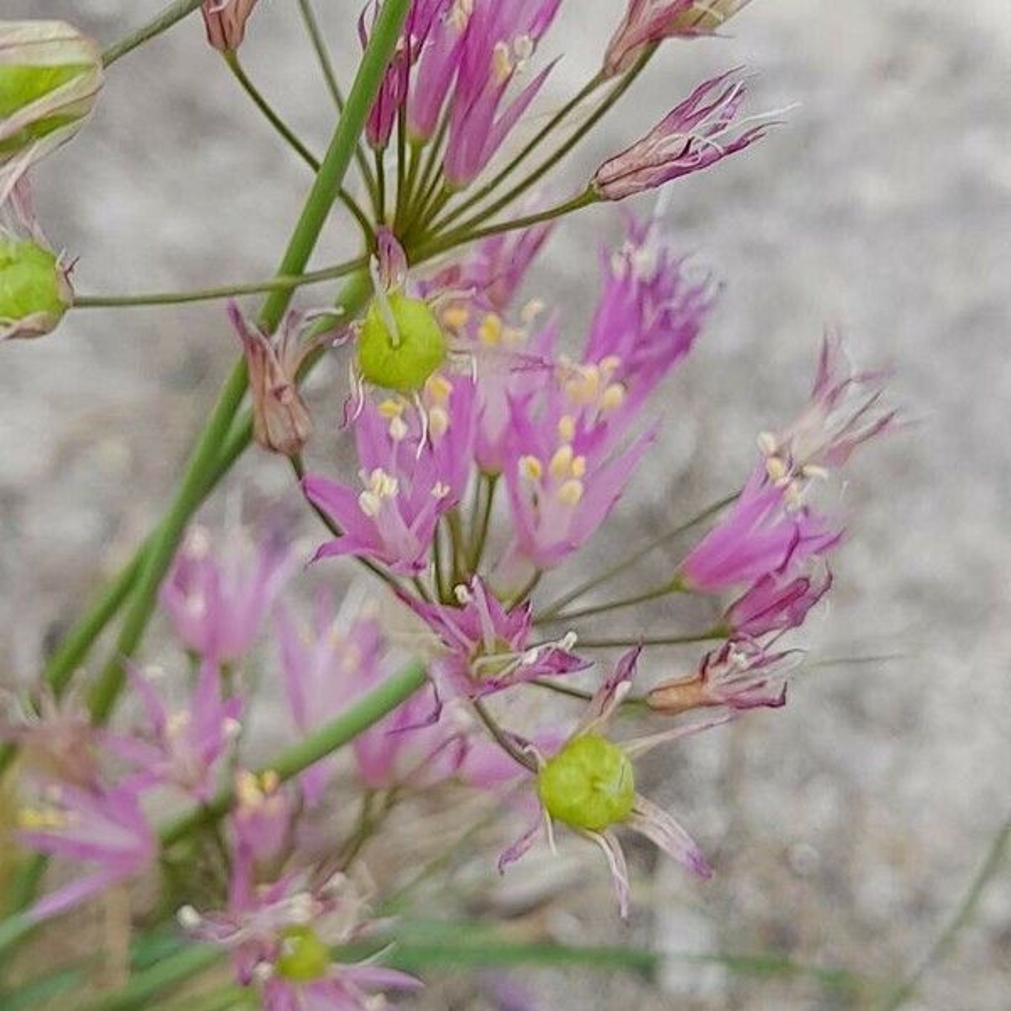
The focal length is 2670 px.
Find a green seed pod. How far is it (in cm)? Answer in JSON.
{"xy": [400, 342], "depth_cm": 12.3}
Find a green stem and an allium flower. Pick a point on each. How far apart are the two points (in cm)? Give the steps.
Green stem: at (219, 292), depth ≈ 12.3 cm
Allium flower: at (607, 789), depth ≈ 12.8 cm
Difference in the image plane ≈ 3.0 cm
Depth difference = 12.8 - 12.3 = 0.5 cm
Distance = √(difference in the image plane² + depth difference²) = √(3.0² + 0.5²) = 3.0 cm
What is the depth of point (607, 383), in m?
0.144
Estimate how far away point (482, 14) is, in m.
0.130
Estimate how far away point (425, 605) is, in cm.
13.0
